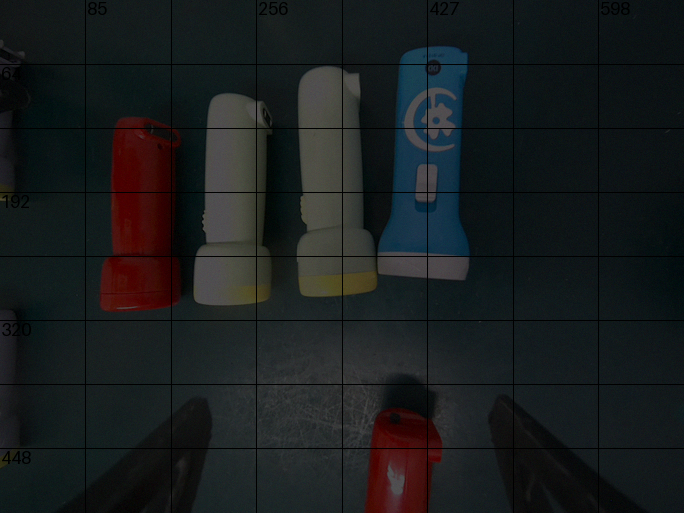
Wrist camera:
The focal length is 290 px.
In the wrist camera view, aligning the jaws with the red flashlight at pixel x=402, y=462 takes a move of 0.03 m right and 0.07 m down.
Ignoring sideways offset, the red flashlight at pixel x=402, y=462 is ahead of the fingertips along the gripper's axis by 0.03 m.
